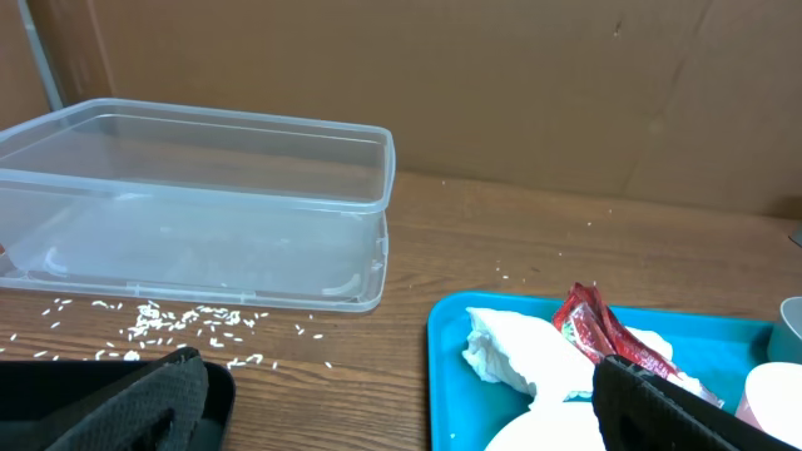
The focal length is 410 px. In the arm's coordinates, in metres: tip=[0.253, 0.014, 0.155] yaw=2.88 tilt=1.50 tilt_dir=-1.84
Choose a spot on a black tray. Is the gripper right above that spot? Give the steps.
Black tray: pixel (43, 386)
Going straight down, the gripper lands: below the picture
Error right in the picture ≈ -0.193 m
Error up in the picture ≈ 0.091 m
Picture right, in the arm's axes = (cos(yaw), sin(yaw)) = (cos(2.88), sin(2.88)) = (-0.966, 0.259)
Picture up, in the arm's axes = (-sin(yaw), cos(yaw)) = (-0.259, -0.966)
Move = error right × picture right + error up × picture up = -0.193 × (-0.966, 0.259) + 0.091 × (-0.259, -0.966) = (0.163, -0.138) m
New position = tip + move = (0.253, 0.014) + (0.163, -0.138) = (0.416, -0.124) m
Distance to move = √(0.163² + (-0.138)²) = 0.214 m
Lined up (within 0.02 m)? 0.214 ≥ 0.02, so no
